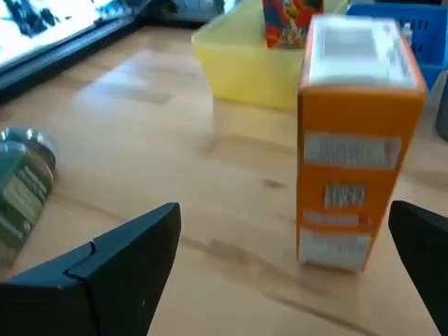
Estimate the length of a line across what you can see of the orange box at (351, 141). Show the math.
Actual size ≈ 3.8 cm
Endpoints: (298, 135), (406, 149)
Size in pixels = √((406 - 298)² + (149 - 135)²) = 109 px
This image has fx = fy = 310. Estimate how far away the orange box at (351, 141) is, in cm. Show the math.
Distance from the camera = focal length · actual size / size in pixels = 310 · 3.8 / 109 = 10.8 cm
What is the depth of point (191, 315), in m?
0.176
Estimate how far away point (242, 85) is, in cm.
31.4
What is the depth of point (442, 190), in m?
0.226
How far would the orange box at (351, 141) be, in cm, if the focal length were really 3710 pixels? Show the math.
Distance from the camera = focal length · actual size / size in pixels = 3710 · 3.8 / 109 = 129.3 cm
